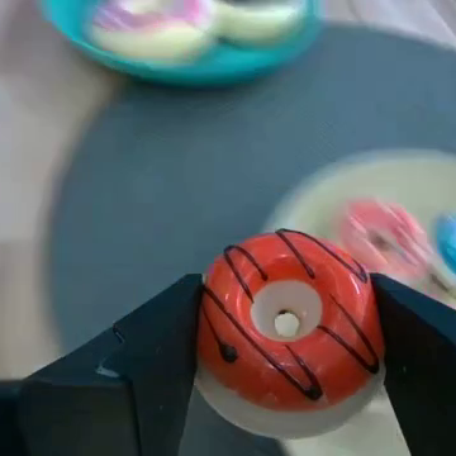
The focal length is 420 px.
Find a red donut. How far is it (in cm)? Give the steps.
Position in the image: (284, 274)
Edge pixels: (199, 320), (378, 320)
Size in the image = 378 - 199 = 179 px
Actual size: about 4.0 cm
Depth = focal length * actual size / size in the image = 420 * 4.0 / 179 = 9.4 cm
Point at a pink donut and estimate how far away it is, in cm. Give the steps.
Position in the image: (383, 234)
Edge pixels: (341, 223), (431, 254)
Size in the image = sqrt((431 - 341)^2 + (254 - 223)^2) = 95 px
Actual size: about 4.7 cm
Depth = focal length * actual size / size in the image = 420 * 4.7 / 95 = 20.8 cm
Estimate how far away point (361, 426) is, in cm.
17.1
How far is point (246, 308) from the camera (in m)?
0.092
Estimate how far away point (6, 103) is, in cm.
25.8
